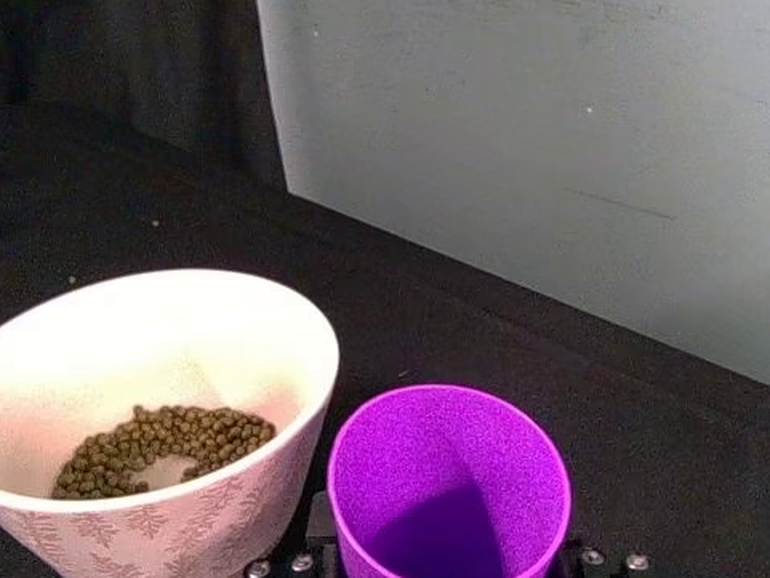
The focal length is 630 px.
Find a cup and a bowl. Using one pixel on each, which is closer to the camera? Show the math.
Cup: pixel (450, 495), depth ≈ 16.7 cm
Bowl: pixel (172, 337), depth ≈ 28.1 cm
Compare the depths: 16.7 < 28.1
Closer: cup
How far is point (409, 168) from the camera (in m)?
0.854
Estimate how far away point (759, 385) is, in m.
0.335
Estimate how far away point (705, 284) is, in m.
0.651
